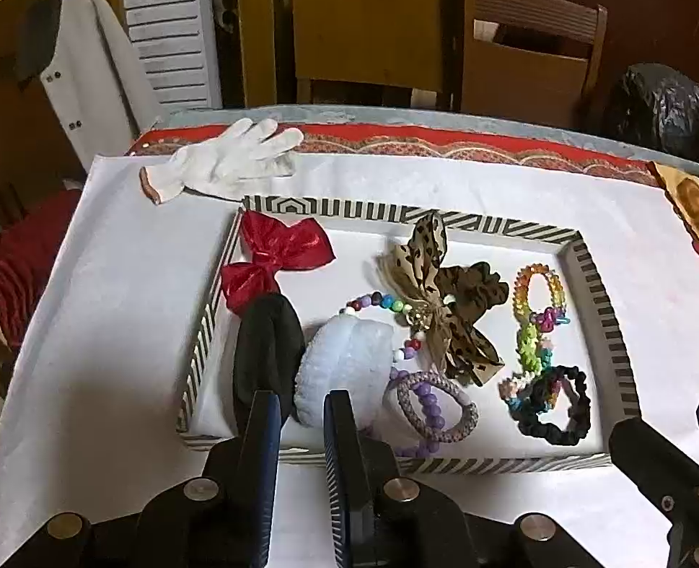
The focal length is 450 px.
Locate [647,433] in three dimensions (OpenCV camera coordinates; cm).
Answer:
(10.3, 4.9, 12.0)

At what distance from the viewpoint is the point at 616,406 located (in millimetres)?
302

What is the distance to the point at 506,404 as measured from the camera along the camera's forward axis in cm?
31.6

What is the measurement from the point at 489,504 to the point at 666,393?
21.9 cm

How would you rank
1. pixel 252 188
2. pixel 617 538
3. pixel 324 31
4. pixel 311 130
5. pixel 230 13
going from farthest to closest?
pixel 230 13 → pixel 324 31 → pixel 311 130 → pixel 252 188 → pixel 617 538

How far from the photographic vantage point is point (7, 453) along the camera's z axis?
0.803 feet

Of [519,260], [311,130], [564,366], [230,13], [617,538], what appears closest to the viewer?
[617,538]

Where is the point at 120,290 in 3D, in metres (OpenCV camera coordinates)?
(-0.202, 0.005, 0.356)

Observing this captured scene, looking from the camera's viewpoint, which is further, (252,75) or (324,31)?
(252,75)

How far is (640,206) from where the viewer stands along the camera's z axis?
1.689 ft

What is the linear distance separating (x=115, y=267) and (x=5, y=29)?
0.77 meters

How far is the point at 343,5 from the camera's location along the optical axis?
82.5 cm

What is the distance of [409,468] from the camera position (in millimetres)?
266

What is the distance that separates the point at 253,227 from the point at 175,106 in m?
0.84

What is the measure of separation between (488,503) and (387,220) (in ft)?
0.84

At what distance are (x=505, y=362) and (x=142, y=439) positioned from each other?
26.8cm

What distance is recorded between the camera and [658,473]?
106 mm

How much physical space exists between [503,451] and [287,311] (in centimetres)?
18.6

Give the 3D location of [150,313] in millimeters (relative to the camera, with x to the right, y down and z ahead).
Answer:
(-165, 25, 343)

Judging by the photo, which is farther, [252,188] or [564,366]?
[252,188]

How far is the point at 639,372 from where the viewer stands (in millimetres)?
344

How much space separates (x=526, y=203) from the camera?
0.48 meters

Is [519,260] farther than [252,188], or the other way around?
[252,188]
